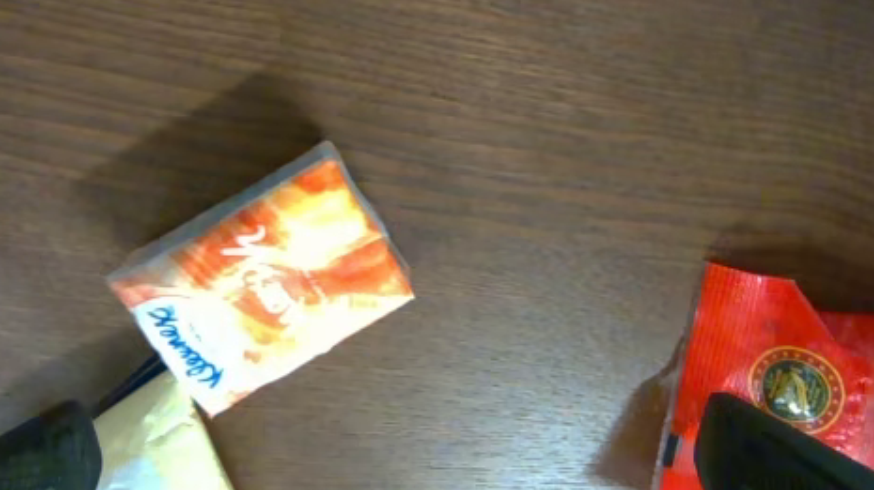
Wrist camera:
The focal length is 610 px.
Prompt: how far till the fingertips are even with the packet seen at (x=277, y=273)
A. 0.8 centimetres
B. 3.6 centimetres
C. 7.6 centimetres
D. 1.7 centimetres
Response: C. 7.6 centimetres

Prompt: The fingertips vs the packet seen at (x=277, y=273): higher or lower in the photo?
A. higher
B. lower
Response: B. lower

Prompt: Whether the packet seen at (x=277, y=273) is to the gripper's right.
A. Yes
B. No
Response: B. No

